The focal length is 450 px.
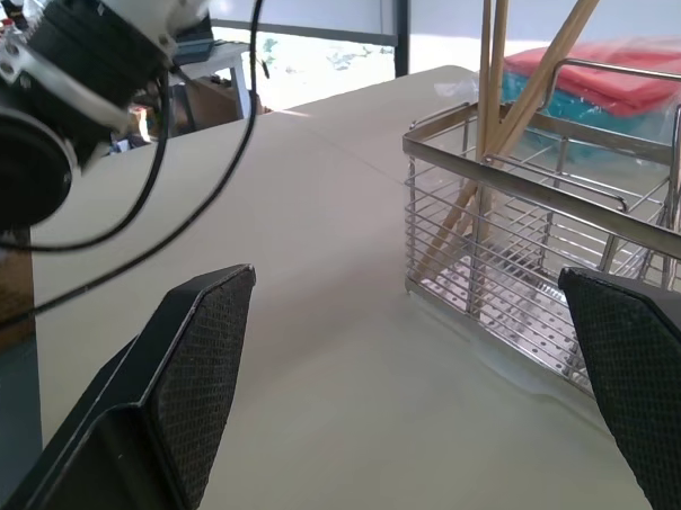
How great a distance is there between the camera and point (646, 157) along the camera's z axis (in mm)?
247

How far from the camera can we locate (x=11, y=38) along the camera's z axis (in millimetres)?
214

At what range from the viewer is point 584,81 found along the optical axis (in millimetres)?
517

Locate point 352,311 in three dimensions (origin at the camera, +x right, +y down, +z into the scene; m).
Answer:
(0.010, 0.046, 0.361)

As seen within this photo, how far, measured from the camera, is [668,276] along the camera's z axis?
0.214 meters

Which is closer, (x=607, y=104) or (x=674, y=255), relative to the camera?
(x=674, y=255)

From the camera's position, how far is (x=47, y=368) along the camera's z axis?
341 millimetres

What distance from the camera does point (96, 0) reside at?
0.212m

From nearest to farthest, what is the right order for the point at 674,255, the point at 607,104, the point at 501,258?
the point at 674,255
the point at 501,258
the point at 607,104

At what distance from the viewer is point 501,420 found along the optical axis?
0.274m

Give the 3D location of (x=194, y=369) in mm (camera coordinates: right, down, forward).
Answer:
(-23, 18, 69)

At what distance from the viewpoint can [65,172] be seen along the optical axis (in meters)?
0.226

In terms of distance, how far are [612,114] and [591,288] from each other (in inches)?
20.59

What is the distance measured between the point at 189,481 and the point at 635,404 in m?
0.074

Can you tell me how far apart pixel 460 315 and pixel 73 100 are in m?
0.287

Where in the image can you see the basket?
[569,262]

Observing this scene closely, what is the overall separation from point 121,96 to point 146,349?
8.71 inches
